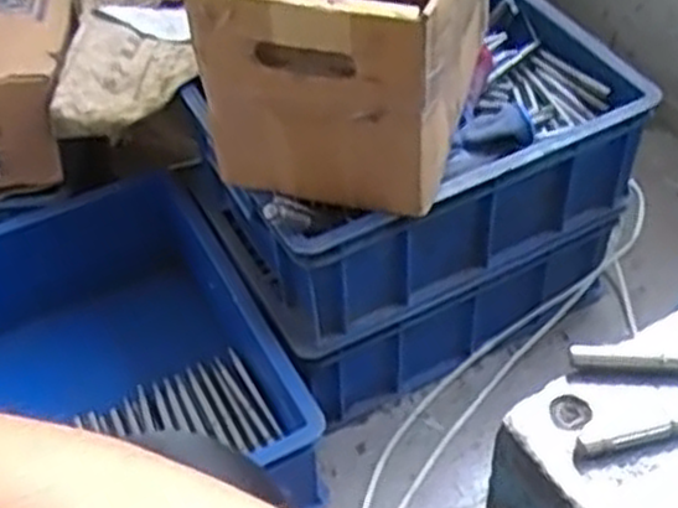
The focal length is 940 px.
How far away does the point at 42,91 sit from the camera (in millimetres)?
940

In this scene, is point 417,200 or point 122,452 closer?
point 122,452

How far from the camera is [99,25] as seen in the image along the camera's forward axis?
97.6 cm

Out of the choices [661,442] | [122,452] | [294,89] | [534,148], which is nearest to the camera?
[122,452]

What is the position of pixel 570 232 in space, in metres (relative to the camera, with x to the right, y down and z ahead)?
(0.241, -0.023, 0.957)

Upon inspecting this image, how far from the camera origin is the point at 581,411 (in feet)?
1.561

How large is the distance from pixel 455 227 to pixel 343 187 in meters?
0.121

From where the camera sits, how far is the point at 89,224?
3.414 ft

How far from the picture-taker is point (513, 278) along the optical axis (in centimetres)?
95.1

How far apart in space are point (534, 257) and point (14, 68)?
1.865 feet

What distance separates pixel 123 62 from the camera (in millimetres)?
961

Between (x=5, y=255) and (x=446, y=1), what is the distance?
0.595 meters

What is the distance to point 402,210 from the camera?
786mm

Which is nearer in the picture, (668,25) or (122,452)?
(122,452)

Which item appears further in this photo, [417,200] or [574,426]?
[417,200]

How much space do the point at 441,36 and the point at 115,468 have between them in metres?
0.441

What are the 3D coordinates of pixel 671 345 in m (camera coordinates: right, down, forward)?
(0.184, 0.050, 0.505)

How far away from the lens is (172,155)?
1039mm

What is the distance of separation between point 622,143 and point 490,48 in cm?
20.0

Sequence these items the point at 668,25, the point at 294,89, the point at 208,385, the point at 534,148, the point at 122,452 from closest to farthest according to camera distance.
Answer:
1. the point at 122,452
2. the point at 294,89
3. the point at 534,148
4. the point at 208,385
5. the point at 668,25

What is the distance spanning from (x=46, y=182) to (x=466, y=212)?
0.464m

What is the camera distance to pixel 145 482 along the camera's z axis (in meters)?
0.337

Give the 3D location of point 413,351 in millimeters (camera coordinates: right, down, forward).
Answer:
(79, 102, 978)
